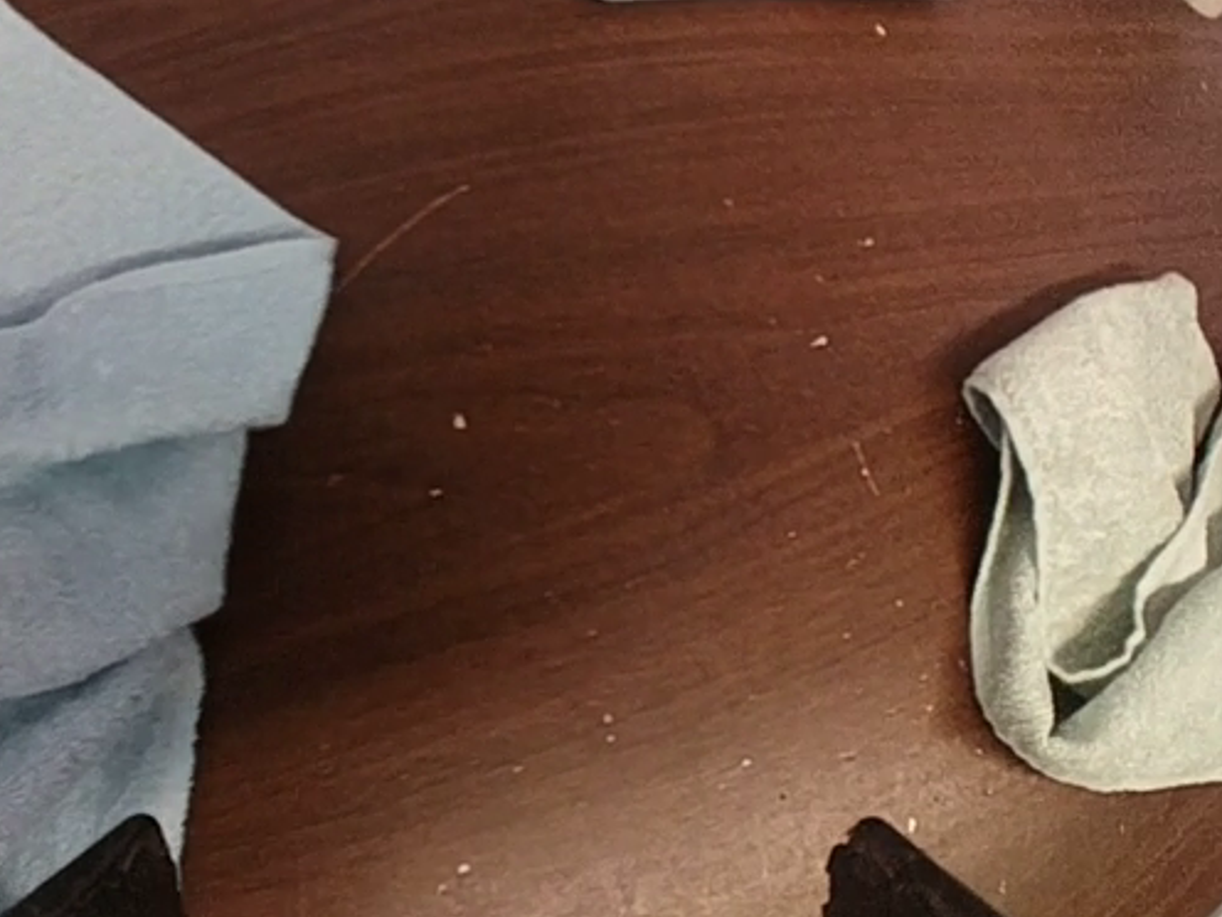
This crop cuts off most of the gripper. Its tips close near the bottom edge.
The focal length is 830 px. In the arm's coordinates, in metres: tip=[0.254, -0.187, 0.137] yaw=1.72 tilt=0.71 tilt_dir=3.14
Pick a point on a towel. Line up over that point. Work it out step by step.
Towel: pixel (1119, 637)
Going straight down, the gripper lands at: (445, 766)
Error right in the image ≈ 0.230 m
Error up in the image ≈ 0.025 m
Image right, in the arm's axes = (cos(yaw), sin(yaw)) = (cos(1.72), sin(1.72)) = (-0.149, 0.989)
Image up, in the arm's axes = (-sin(yaw), cos(yaw)) = (-0.989, -0.149)
Move = error right * image right + error up * image up = 0.230 * (-0.149, 0.989) + 0.025 * (-0.989, -0.149) = (-0.059, 0.224) m
Target = tip + move = (0.254, -0.187) + (-0.059, 0.224) = (0.195, 0.037) m
Length of the move = sqrt((-0.059)^2 + 0.224^2) = 0.232 m
Lined up before moving (within 0.02 m)? 0.232 >= 0.02, so no
